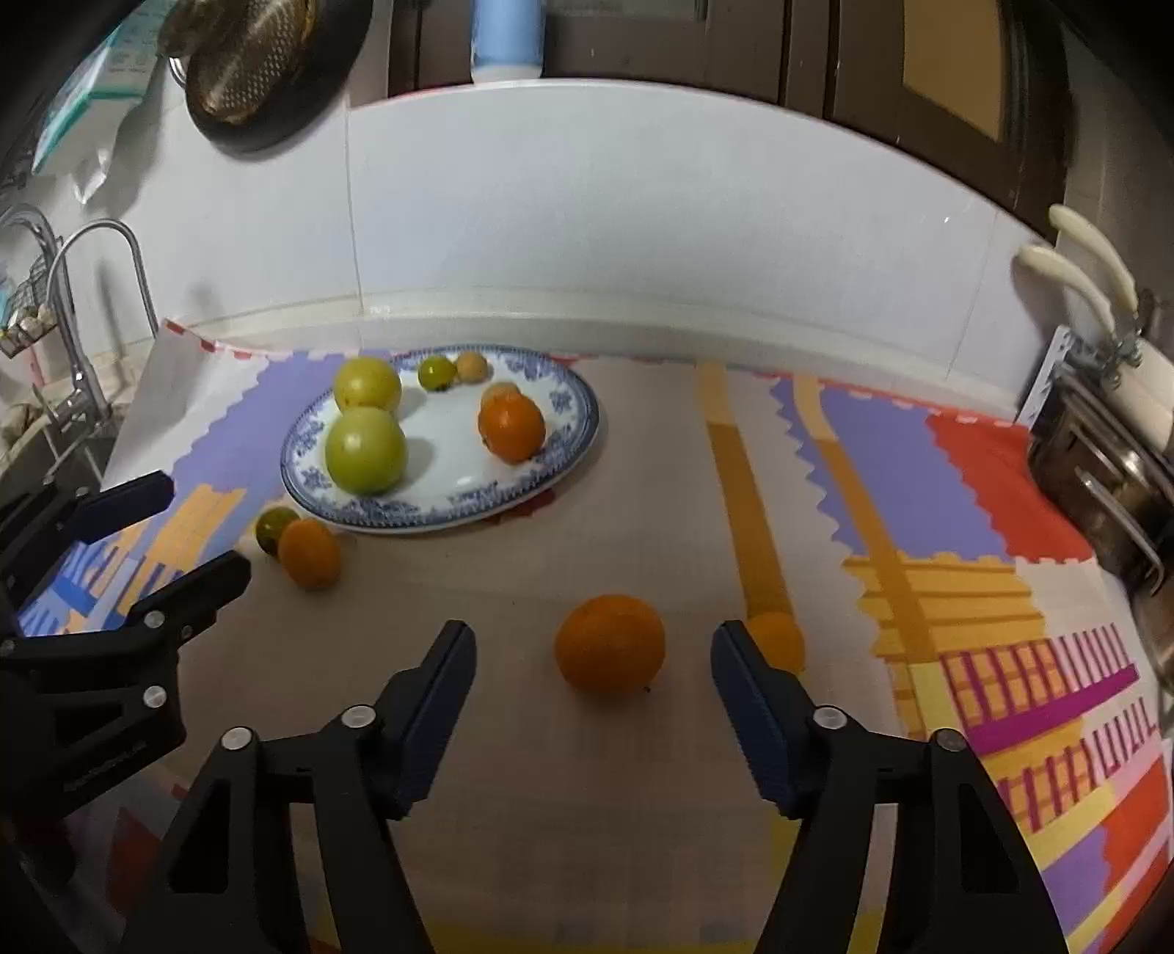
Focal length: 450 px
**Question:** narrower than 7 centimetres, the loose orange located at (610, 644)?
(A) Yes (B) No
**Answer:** A

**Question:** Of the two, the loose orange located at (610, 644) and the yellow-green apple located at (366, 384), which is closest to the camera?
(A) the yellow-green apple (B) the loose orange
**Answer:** B

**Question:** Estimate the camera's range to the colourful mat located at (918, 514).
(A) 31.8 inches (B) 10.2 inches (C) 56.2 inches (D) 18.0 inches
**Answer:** B

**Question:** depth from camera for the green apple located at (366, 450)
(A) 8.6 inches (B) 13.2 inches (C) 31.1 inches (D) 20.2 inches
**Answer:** A

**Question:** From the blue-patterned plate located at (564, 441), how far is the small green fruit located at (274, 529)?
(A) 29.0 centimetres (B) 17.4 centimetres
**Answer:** B

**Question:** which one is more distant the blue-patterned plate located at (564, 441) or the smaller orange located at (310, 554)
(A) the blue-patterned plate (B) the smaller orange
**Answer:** A

